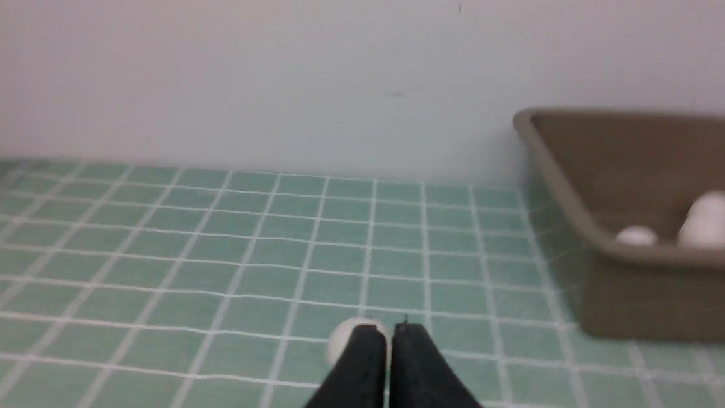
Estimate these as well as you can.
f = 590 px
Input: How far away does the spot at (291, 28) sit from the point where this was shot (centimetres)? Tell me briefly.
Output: I'd estimate 49.8 cm.
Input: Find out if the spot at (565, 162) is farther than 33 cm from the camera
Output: yep
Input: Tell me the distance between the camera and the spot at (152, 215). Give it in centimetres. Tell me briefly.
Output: 48.0 cm.
